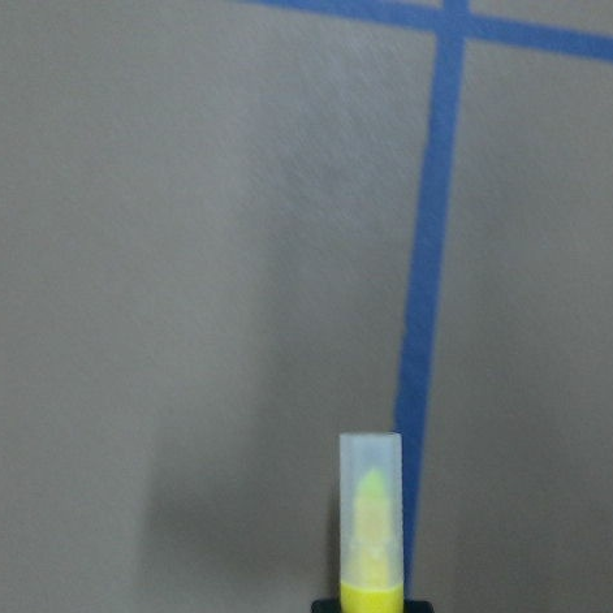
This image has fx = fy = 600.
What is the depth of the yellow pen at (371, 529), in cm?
15.0
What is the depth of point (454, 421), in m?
0.19
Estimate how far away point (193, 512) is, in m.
0.18
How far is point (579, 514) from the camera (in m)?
0.18
